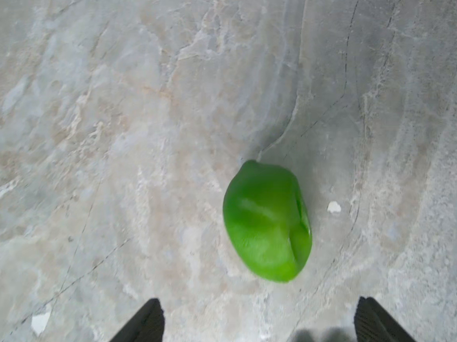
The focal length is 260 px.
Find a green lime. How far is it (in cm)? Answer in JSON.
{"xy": [265, 212], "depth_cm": 13.9}
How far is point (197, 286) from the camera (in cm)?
19.1
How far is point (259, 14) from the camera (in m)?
0.197
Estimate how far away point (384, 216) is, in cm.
17.1
